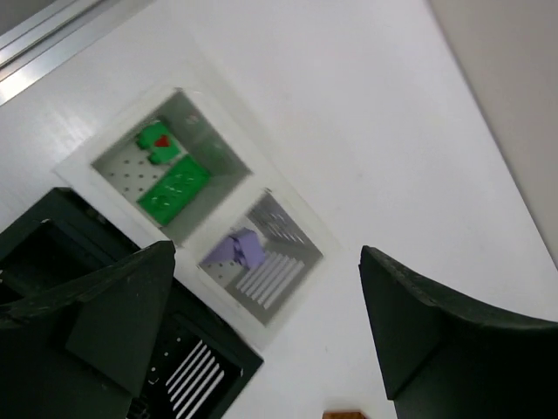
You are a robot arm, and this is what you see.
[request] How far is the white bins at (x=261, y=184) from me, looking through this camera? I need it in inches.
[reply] 9.9 inches
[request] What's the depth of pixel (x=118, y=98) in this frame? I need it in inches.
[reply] 12.6 inches
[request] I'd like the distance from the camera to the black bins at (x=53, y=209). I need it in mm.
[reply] 193 millimeters
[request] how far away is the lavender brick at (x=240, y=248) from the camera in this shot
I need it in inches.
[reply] 12.9 inches
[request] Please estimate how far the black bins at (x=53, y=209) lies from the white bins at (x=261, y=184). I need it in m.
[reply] 0.131 meters
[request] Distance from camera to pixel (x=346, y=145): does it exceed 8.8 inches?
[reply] yes
